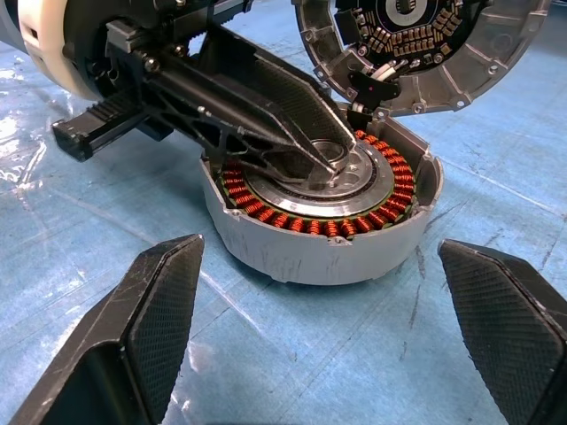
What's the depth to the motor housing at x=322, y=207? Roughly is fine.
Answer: about 13 centimetres
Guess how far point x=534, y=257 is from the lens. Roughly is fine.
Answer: about 15 centimetres
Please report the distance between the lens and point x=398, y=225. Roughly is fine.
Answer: about 11 centimetres
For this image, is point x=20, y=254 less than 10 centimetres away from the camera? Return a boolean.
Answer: false
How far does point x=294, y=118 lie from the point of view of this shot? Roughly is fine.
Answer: about 14 centimetres
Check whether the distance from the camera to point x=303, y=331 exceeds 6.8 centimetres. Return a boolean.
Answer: true
